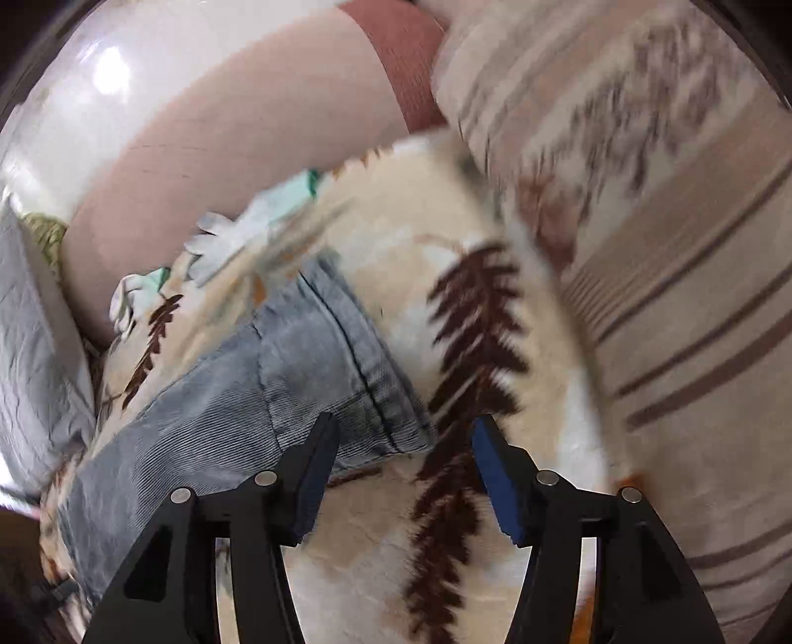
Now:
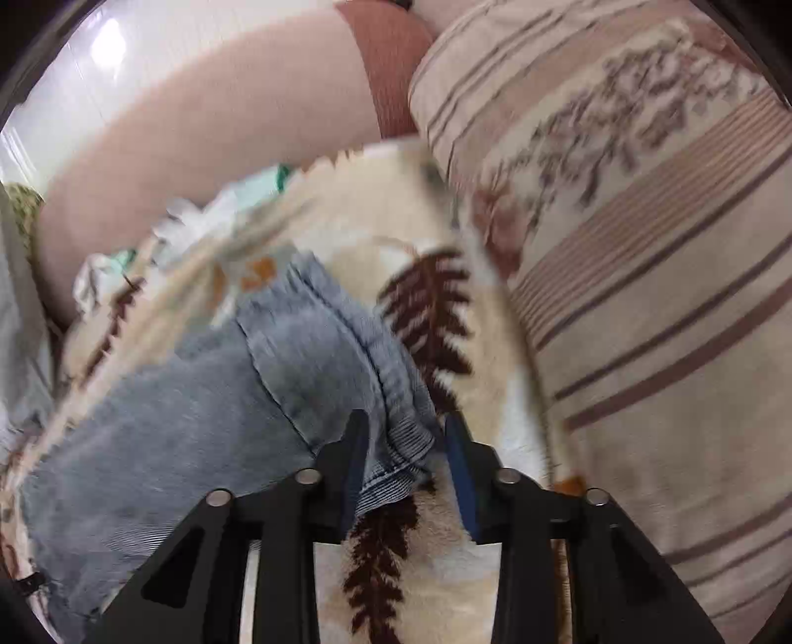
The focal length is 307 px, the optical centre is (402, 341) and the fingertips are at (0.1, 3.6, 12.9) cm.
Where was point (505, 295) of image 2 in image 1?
[559, 289]
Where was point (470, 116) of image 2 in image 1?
[501, 104]
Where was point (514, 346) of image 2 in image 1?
[573, 342]
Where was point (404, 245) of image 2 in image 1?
[449, 243]
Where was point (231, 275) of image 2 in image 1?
[271, 285]
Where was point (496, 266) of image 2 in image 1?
[548, 260]
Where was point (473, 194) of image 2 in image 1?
[516, 186]
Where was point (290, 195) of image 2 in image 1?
[323, 200]
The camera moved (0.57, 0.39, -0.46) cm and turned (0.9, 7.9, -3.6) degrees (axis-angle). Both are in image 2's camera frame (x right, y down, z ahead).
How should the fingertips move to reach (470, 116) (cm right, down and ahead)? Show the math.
Same point in image 1: (501, 104)
Lens distortion: too large to triangulate
Depth ≈ 13.5 cm
Right of the camera ≈ 3.9 cm
Down from the camera ≈ -12.7 cm
Offset = (right, down, depth) - fingertips = (3.9, -12.7, 13.5) - (0.1, 3.6, 12.9) = (3.8, -16.3, 0.6) cm
Between the fingers? no
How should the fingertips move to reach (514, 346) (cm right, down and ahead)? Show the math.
Same point in image 1: (573, 342)
Lens distortion: too large to triangulate
Depth ≈ 13.9 cm
Right of the camera ≈ 5.3 cm
Down from the camera ≈ 0.2 cm
Offset = (right, down, depth) - fingertips = (5.3, 0.2, 13.9) - (0.1, 3.6, 12.9) = (5.2, -3.4, 1.0) cm
Between the fingers? no
